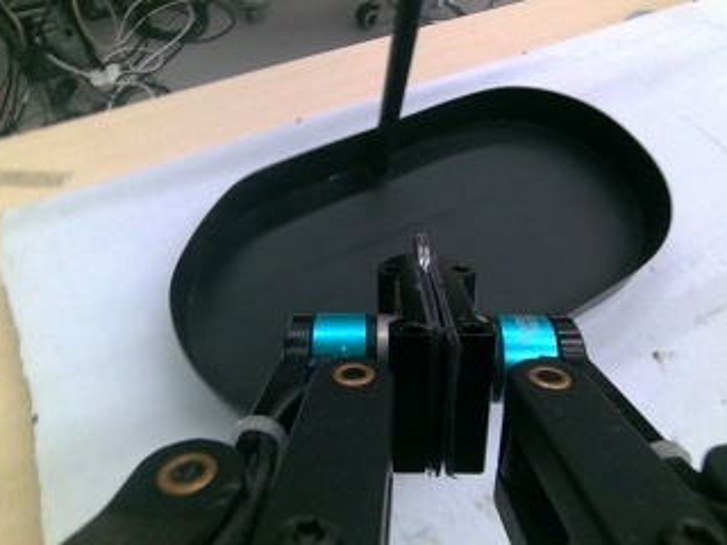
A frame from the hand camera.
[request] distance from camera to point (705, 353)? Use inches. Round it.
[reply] I'd estimate 11 inches.
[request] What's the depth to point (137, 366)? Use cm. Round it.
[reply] I'd estimate 25 centimetres.
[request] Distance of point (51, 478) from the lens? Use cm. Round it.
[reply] Point (51, 478) sits about 22 centimetres away.
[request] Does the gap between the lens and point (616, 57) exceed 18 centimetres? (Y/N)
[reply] Y.
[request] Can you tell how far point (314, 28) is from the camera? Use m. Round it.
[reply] Approximately 1.47 metres.
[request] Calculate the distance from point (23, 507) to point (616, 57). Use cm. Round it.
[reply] The distance is about 50 centimetres.
